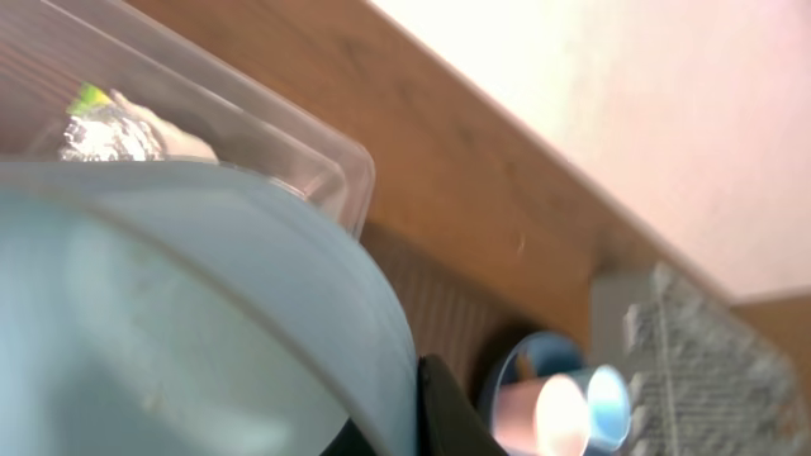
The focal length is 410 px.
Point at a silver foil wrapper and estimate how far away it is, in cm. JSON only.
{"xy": [108, 137], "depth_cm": 29.5}
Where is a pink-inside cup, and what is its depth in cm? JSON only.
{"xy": [541, 426], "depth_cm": 37.0}
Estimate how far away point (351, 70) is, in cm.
49.0
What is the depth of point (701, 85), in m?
0.55
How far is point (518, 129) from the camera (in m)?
0.67
